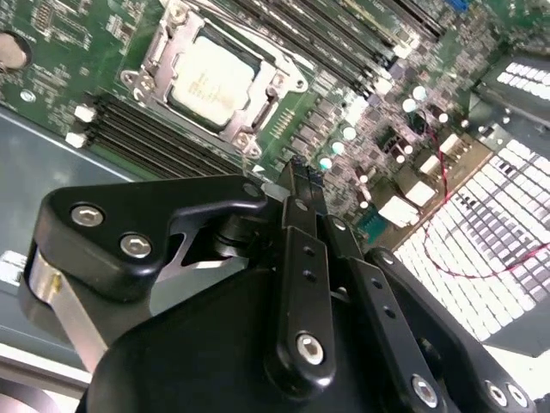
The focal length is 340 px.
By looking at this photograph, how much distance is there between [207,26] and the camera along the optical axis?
19.6 cm

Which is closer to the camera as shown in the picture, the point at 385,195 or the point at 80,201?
the point at 80,201

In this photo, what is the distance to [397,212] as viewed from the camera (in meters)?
0.23

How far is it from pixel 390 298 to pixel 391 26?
0.17m

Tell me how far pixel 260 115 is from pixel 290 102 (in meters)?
0.02

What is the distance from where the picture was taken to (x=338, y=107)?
0.23 meters

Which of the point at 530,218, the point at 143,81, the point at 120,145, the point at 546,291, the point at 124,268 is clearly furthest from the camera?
the point at 120,145

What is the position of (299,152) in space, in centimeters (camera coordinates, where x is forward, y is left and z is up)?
(24.1, -1.8, 3.7)

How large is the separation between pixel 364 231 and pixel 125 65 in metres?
0.21

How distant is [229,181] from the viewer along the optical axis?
0.11 meters

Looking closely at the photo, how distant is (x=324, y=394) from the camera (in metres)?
0.06

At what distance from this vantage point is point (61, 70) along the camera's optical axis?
0.701ft

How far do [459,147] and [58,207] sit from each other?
9.04 inches

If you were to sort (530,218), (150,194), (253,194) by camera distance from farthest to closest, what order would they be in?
(530,218), (253,194), (150,194)

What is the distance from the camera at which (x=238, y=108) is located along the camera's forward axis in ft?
0.72

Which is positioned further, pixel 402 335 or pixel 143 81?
pixel 143 81

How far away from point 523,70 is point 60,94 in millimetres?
280

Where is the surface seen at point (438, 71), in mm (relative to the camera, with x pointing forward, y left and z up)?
(213, -104, 84)

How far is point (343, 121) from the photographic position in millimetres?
230

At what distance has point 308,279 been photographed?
83mm

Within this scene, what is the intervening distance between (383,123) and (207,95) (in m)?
0.12

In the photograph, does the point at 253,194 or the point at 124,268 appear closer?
the point at 124,268

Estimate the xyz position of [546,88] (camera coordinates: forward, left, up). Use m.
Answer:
(0.169, -0.136, 0.058)
